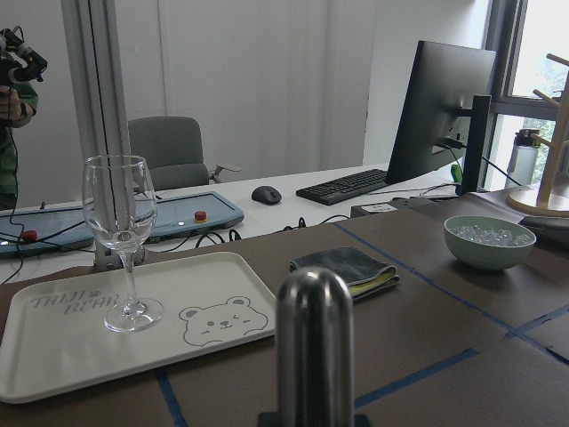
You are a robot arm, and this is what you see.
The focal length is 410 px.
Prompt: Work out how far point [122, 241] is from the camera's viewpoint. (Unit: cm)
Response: It's about 45.1 cm away.

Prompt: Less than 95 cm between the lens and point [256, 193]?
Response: Nope.

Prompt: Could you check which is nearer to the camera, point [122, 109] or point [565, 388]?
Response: Point [565, 388].

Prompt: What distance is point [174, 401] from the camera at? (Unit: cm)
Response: About 38.6 cm.

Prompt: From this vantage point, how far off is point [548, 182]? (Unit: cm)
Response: 94.7 cm.

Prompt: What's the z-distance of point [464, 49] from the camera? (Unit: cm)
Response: Close to 103.5 cm.

